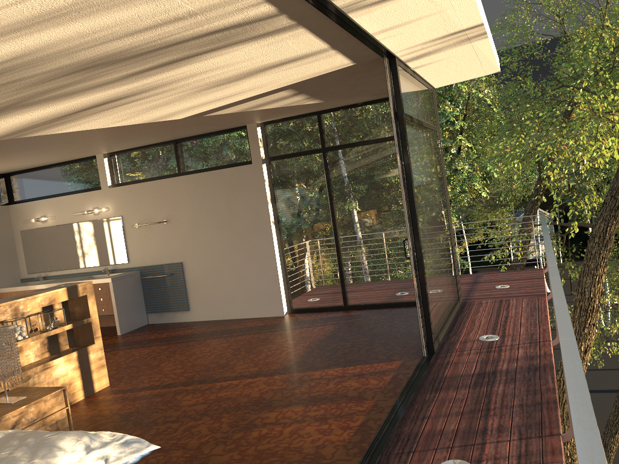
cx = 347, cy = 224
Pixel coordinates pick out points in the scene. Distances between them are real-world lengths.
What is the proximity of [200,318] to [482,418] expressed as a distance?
196 inches

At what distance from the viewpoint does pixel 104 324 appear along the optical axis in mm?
7811

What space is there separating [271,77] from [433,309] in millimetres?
2366

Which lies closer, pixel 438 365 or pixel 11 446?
pixel 11 446

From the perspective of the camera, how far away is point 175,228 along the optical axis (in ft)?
23.8

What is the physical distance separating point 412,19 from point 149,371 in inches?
156

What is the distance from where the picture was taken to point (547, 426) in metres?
2.94

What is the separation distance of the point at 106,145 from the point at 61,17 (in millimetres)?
3950

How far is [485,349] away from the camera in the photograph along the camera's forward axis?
173 inches

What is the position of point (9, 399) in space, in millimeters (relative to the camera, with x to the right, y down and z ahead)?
(-2322, 1206, 3680)

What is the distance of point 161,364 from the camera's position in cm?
534

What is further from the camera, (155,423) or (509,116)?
(509,116)

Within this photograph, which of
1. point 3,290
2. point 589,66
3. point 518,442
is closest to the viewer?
point 518,442

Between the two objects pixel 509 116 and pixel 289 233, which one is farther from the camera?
pixel 509 116

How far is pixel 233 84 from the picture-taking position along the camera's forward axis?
392cm

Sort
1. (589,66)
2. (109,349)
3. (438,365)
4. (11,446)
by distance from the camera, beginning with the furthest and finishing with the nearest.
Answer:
(589,66)
(109,349)
(438,365)
(11,446)

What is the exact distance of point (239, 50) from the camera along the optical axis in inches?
130

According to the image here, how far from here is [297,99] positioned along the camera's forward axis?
16.0ft

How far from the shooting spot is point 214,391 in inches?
170

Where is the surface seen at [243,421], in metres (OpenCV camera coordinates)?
(-0.70, 1.34, 3.62)

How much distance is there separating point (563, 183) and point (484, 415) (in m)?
5.19

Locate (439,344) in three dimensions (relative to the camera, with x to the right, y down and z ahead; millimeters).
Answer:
(807, 1058, 4682)

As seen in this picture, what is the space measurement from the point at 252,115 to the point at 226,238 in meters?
2.14
